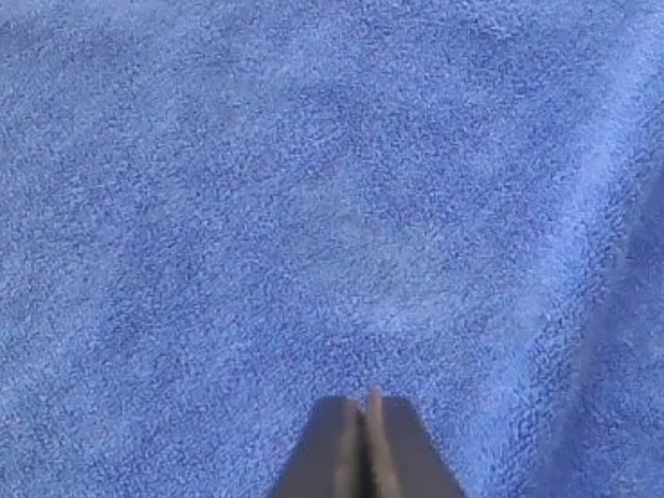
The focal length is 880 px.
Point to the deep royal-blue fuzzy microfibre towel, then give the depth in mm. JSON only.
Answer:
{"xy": [193, 141], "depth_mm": 207}

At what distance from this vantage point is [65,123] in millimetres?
211

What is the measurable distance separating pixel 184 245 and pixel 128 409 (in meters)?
0.04

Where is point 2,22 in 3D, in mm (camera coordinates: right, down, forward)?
(-81, -56, 221)

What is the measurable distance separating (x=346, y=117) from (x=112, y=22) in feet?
0.21

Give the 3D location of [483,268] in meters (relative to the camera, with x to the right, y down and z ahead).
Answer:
(0.033, 0.004, 0.191)

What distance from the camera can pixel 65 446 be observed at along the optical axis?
18.5 centimetres

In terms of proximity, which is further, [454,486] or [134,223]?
[134,223]

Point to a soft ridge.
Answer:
(623, 178)

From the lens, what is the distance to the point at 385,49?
8.31 inches

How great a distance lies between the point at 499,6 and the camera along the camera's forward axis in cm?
21.2

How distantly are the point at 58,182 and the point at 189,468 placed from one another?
0.07 meters

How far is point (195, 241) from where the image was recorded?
0.20 metres

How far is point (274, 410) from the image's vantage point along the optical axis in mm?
185

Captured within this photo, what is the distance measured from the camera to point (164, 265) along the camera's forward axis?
0.647 ft

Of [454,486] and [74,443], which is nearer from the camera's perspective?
[454,486]

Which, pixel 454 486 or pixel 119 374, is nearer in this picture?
pixel 454 486

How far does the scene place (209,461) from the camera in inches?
7.19

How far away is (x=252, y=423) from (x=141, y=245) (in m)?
0.05
